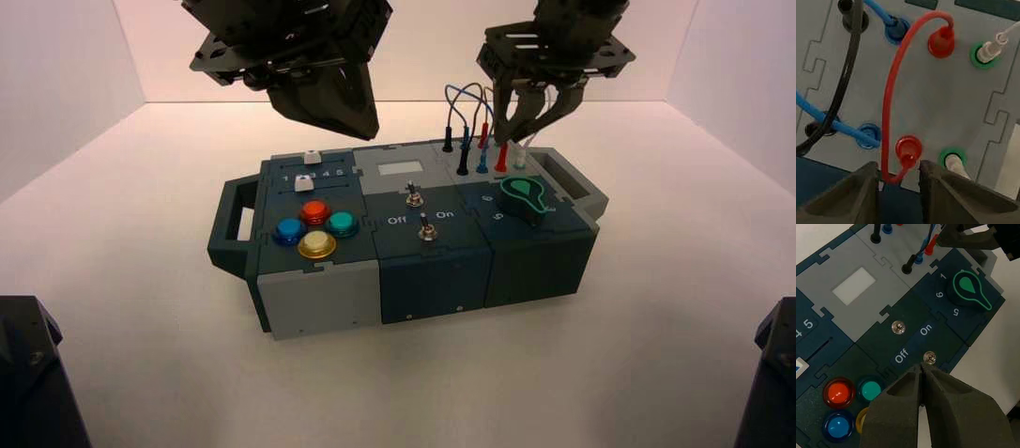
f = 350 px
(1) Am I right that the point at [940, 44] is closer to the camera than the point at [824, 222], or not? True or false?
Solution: False.
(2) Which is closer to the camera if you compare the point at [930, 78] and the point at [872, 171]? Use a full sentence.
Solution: Of the point at [930, 78] and the point at [872, 171], the camera is closer to the point at [872, 171].
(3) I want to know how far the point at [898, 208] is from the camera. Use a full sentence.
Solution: From the viewpoint of this photo, the point at [898, 208] is 18.7 centimetres away.
